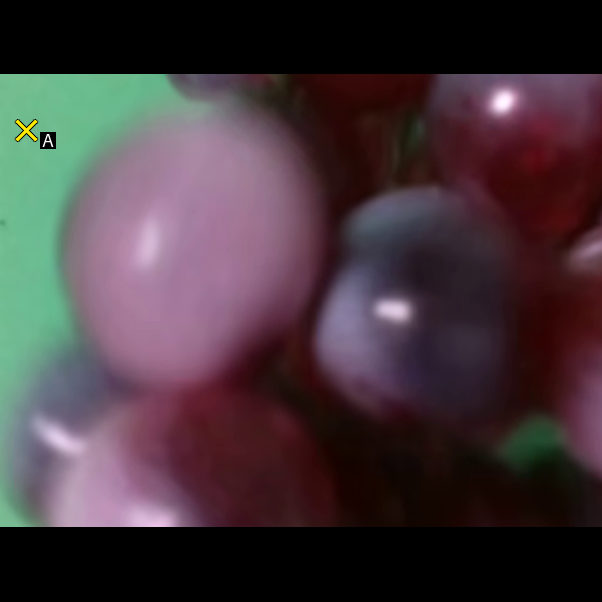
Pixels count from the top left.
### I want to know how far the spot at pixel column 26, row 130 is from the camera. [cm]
17.9

